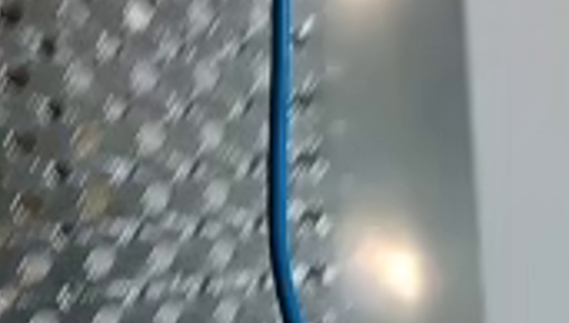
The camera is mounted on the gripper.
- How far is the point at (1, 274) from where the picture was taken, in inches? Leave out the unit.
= 12.7
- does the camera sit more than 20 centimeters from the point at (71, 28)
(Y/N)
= Y
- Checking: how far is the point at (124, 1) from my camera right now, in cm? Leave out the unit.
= 33.4
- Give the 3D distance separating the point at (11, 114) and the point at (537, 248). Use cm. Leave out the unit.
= 19.6
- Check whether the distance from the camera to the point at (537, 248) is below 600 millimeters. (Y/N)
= Y
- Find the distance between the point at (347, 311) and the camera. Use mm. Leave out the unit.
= 346
